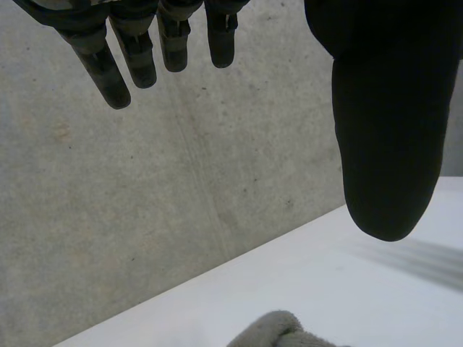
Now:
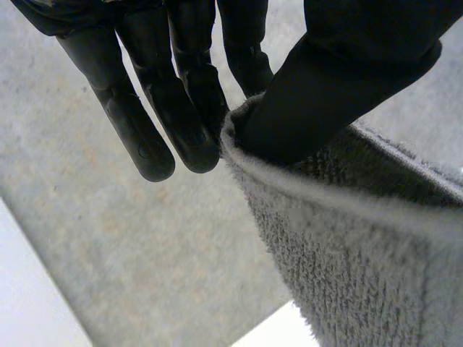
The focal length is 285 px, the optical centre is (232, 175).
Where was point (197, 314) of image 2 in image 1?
[70, 280]
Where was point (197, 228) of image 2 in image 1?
[96, 182]
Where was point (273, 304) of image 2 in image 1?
[163, 284]
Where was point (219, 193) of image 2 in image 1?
[133, 150]
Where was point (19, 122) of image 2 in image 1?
out of view
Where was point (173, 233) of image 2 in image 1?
[64, 181]
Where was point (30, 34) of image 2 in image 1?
out of view
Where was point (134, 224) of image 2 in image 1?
[14, 159]
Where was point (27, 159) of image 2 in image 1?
out of view
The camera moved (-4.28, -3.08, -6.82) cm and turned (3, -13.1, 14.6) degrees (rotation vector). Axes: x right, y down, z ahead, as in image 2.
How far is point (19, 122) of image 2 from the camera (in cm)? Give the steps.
In image 1: out of view, so can't triangulate
Depth ~ 69.2 cm
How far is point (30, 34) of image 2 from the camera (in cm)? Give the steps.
In image 1: out of view, so can't triangulate
Depth ~ 71.2 cm
